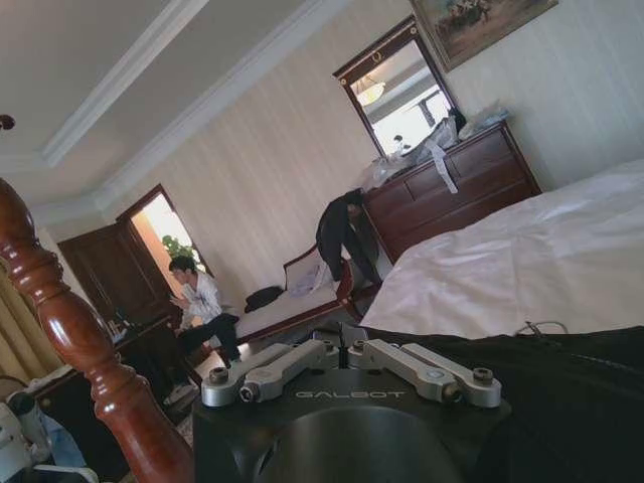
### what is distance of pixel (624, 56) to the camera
About 2571 millimetres from the camera.

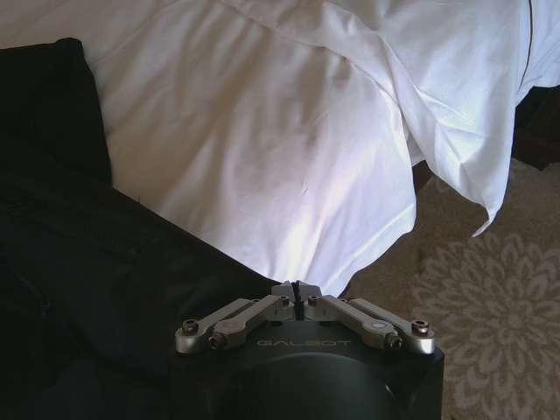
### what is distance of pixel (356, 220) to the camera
About 364 millimetres from the camera.

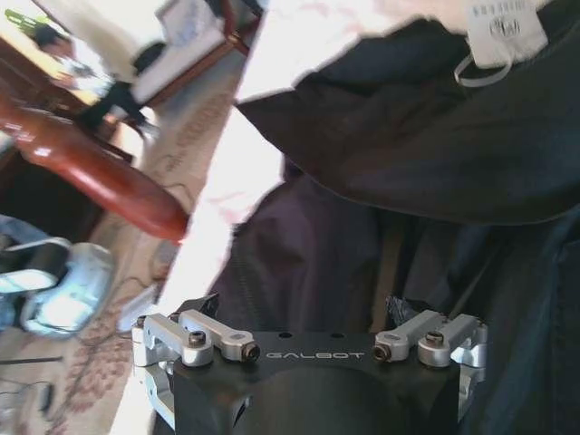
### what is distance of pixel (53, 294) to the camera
About 1876 millimetres from the camera.

